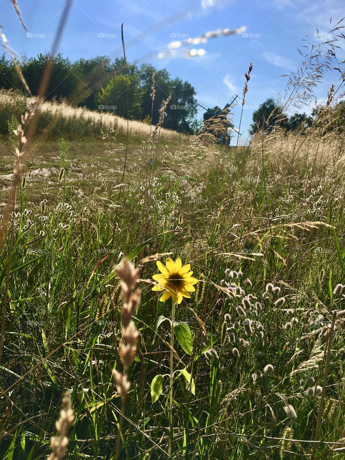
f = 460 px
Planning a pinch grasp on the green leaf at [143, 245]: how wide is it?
approx. 1.0 cm

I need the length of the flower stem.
approx. 25.6 cm

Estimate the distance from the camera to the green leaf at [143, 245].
approx. 88.0 cm

